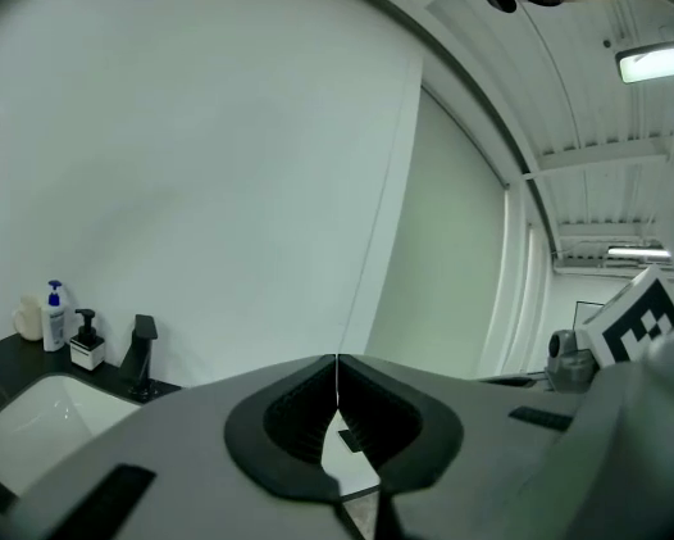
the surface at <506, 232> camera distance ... 153.3 cm
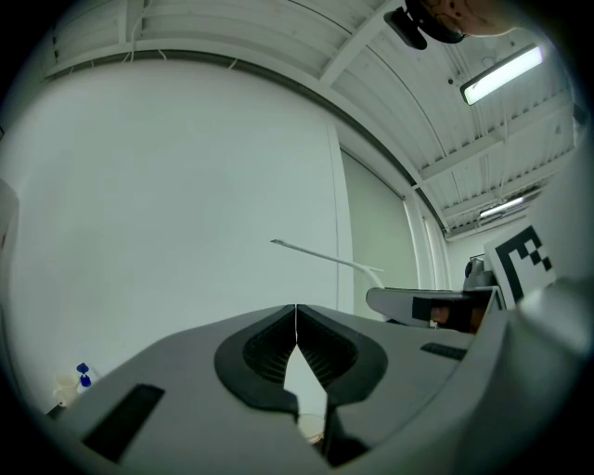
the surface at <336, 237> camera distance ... 57.4 cm
